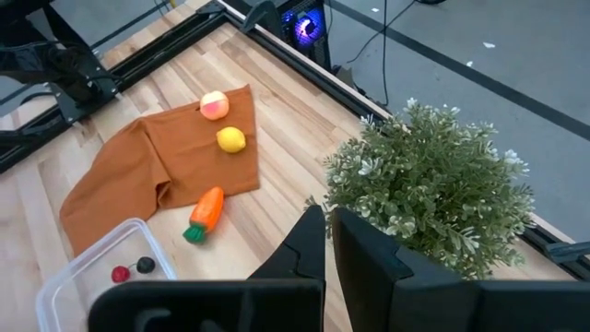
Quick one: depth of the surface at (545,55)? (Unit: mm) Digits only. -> 1486
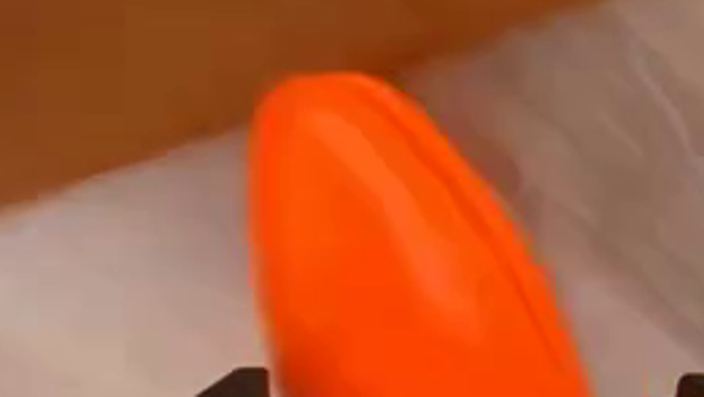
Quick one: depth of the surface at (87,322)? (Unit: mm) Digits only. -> 139
